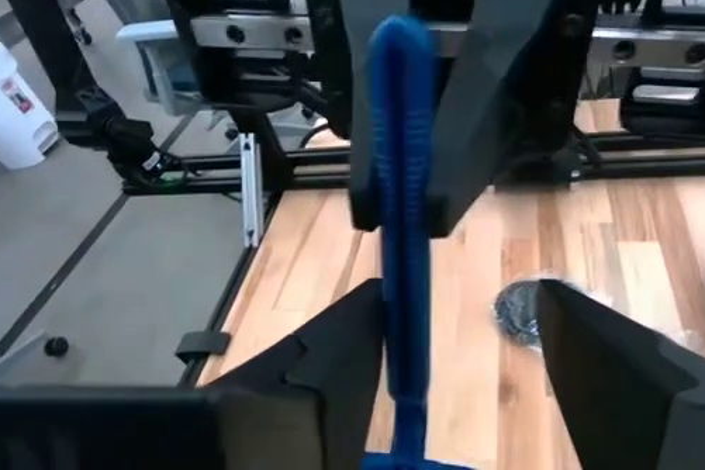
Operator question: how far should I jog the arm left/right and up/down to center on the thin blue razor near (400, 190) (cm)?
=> 1.4 cm left, 3.1 cm up
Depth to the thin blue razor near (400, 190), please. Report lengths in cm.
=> 8.3 cm
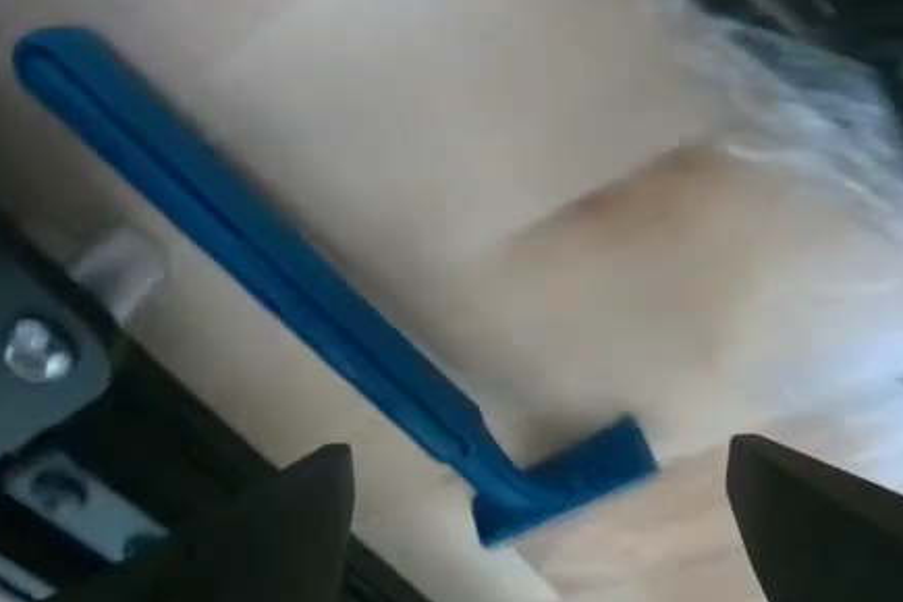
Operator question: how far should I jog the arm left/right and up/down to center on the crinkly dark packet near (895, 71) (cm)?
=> 4.0 cm right, 5.7 cm up
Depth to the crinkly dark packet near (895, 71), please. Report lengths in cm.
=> 8.2 cm
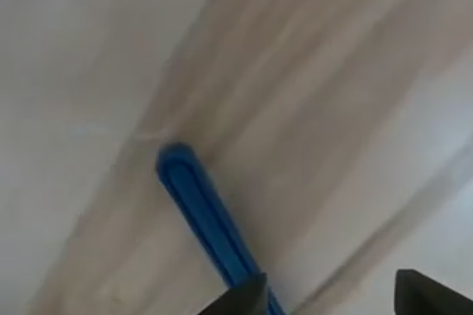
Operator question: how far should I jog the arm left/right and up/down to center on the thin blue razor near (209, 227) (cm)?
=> 3.4 cm left, 0.3 cm up
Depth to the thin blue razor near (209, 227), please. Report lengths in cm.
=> 12.9 cm
